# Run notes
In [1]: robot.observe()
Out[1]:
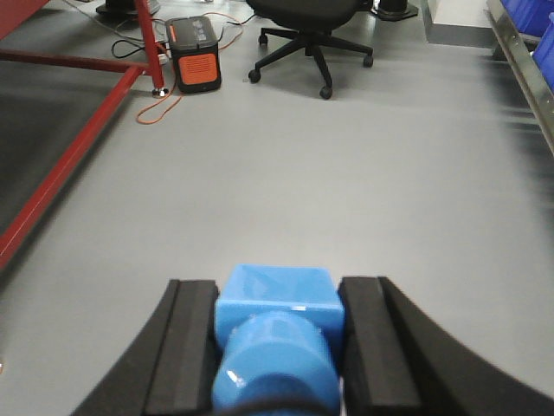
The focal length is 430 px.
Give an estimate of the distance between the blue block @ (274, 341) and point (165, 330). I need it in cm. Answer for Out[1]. 2.5 cm
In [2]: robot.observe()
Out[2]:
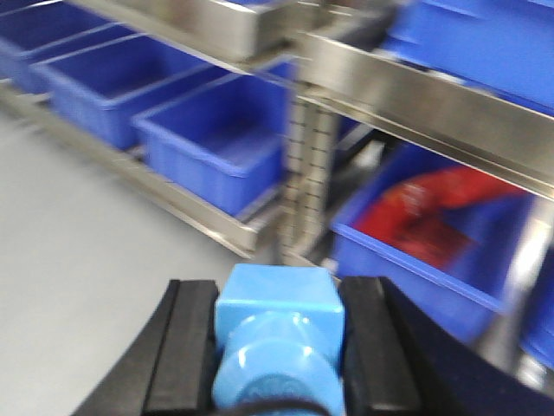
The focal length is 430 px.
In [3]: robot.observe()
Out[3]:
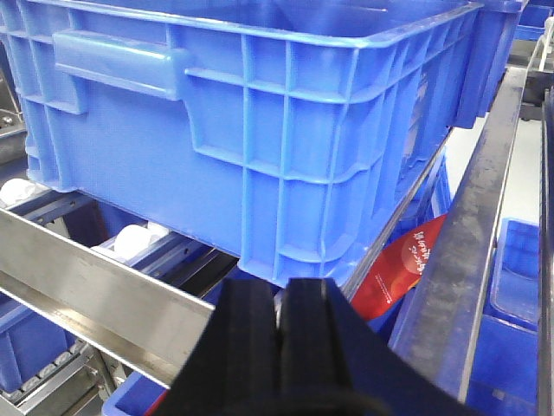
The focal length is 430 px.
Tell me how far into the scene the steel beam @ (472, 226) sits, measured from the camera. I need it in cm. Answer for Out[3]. 35.4 cm
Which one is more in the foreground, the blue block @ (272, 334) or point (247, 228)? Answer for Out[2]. the blue block @ (272, 334)
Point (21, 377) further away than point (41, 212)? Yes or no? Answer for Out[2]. no
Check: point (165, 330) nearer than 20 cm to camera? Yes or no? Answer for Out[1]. yes
